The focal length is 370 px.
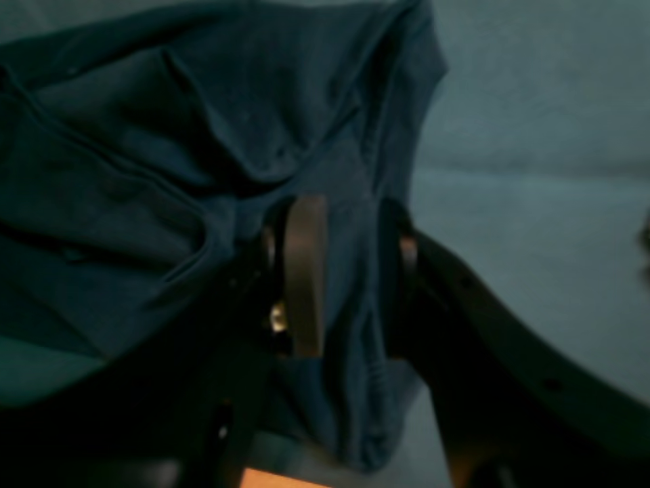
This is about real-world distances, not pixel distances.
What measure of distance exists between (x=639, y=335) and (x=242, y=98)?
197 mm

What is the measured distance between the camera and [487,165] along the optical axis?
0.542 ft

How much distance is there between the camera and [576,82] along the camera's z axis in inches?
6.14

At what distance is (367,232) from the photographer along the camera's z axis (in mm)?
148

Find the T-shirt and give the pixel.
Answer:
(118, 169)

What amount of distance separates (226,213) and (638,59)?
0.187 m

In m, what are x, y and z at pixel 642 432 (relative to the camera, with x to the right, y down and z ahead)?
(0.040, 0.024, 0.044)

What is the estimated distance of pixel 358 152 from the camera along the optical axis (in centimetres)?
14.8

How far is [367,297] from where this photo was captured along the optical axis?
14.7 centimetres

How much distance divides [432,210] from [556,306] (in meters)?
0.071

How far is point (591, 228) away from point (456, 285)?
4.89 inches

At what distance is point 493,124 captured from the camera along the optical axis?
16.4 cm

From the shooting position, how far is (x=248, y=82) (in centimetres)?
14.1

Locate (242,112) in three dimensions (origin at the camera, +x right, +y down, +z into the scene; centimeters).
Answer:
(-3.0, -4.9, 14.1)

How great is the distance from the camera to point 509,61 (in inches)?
6.35
